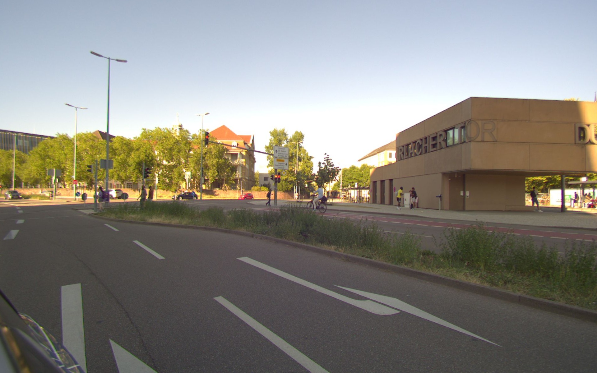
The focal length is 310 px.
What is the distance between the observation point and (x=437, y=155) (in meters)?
24.7

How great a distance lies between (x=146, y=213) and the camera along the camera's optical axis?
18.9 m

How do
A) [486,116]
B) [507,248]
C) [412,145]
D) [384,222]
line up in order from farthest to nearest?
[412,145] → [486,116] → [384,222] → [507,248]

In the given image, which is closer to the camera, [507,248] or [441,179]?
[507,248]

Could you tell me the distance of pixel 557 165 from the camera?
2055 centimetres

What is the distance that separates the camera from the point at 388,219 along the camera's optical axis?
17395 millimetres

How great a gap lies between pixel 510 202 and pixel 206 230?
24.2 metres

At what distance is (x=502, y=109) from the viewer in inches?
806

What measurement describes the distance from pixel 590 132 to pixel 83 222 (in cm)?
3138

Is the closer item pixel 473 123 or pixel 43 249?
pixel 43 249

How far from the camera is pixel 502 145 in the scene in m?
20.5

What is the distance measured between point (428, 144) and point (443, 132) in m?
2.17

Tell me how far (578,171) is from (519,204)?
15.5ft

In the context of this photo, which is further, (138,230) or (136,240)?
(138,230)

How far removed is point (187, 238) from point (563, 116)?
24.8 m

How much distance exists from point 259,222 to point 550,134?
2111cm

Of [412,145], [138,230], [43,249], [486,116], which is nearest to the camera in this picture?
[43,249]

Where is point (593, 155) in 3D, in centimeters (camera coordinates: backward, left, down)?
(-2078, -2005, -193)

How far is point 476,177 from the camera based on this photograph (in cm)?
2395

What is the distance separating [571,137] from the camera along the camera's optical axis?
68.1 ft

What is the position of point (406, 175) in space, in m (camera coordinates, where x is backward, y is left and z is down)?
(-30.49, -11.07, -0.96)

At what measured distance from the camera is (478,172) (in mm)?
20848

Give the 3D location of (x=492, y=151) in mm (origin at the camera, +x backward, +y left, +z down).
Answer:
(-20362, -12998, -2136)
